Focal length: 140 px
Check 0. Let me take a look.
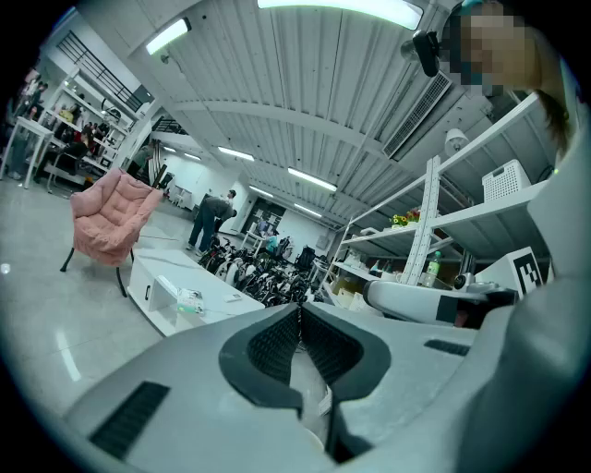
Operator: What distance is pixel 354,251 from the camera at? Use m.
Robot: 2.34 metres
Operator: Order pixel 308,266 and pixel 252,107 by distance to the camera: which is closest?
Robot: pixel 252,107
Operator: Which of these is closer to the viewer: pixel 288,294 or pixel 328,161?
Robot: pixel 288,294
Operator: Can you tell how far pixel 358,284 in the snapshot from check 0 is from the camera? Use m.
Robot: 1.79 metres
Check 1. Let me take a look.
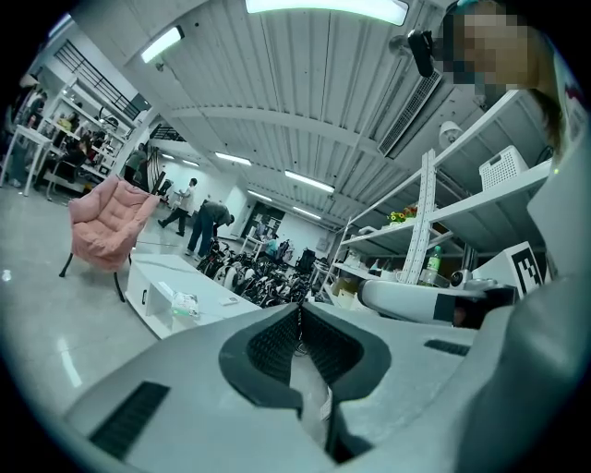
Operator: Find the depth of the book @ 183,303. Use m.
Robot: 0.61 metres
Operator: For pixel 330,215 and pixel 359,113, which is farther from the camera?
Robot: pixel 330,215
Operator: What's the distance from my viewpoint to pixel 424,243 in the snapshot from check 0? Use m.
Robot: 0.67 metres
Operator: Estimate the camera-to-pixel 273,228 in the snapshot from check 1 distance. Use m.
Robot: 5.28 metres
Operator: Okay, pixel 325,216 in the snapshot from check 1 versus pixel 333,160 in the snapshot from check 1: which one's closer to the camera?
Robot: pixel 333,160 in the snapshot from check 1
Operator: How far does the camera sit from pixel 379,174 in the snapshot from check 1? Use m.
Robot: 2.32 metres
